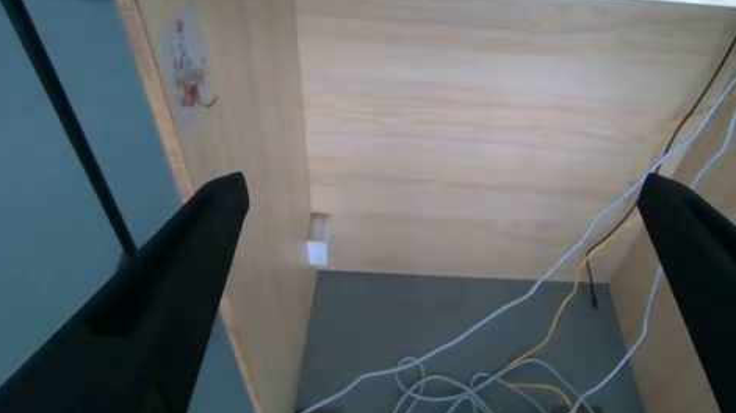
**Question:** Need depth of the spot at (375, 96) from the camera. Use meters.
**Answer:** 0.885m

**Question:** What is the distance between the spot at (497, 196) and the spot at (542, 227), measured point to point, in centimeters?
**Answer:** 14.0cm

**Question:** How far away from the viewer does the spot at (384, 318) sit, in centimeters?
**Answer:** 114.8cm

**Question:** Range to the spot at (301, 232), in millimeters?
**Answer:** 982mm

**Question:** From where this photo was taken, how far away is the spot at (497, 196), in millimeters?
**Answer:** 1035mm

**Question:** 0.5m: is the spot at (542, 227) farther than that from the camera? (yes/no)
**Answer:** yes

